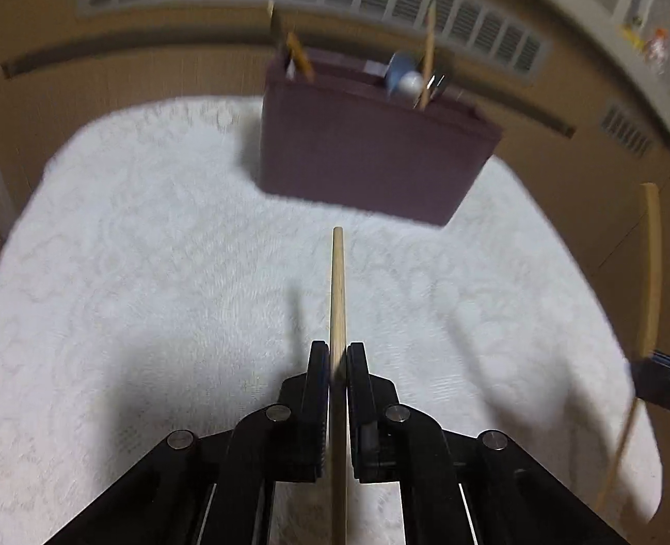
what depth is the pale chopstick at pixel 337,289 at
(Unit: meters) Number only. 0.15
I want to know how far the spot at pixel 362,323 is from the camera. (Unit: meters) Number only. 0.19
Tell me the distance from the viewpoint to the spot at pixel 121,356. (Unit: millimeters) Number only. 141
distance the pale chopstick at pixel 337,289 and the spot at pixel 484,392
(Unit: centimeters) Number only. 12
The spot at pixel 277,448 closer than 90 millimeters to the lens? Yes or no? yes
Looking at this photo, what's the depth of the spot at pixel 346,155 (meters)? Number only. 0.22
